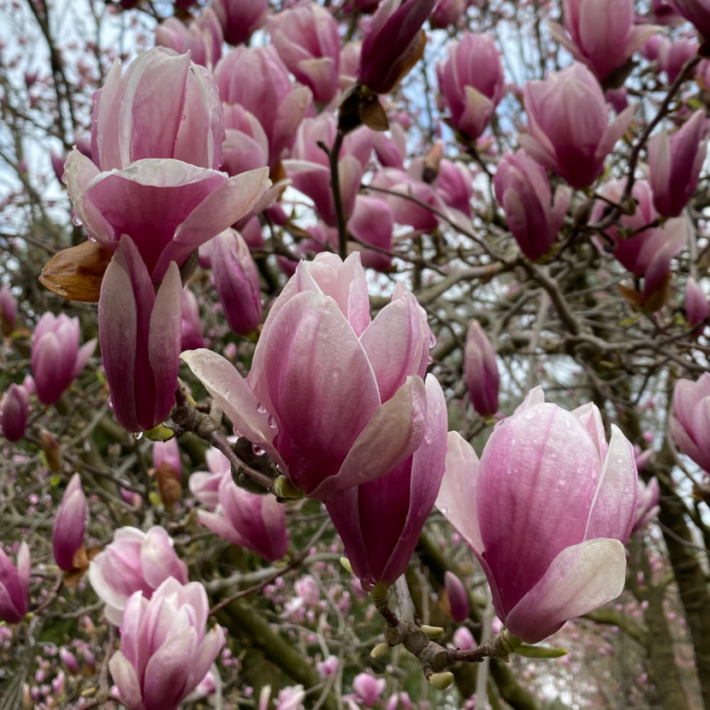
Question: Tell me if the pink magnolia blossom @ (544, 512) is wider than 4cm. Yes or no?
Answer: Yes

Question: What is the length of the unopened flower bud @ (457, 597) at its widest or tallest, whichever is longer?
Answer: 4.5cm

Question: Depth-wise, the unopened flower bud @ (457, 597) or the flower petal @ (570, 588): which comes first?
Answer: The flower petal

